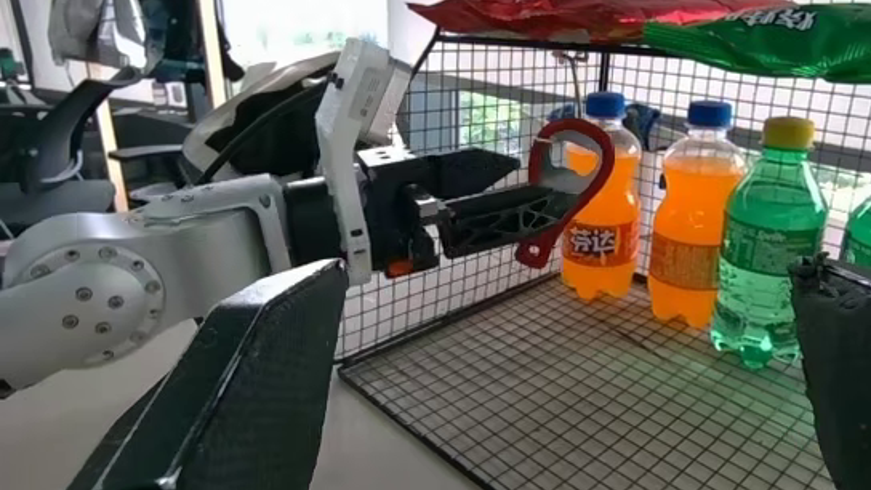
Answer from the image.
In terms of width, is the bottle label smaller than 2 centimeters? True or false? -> False.
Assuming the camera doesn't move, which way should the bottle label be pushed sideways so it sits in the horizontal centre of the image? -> Left.
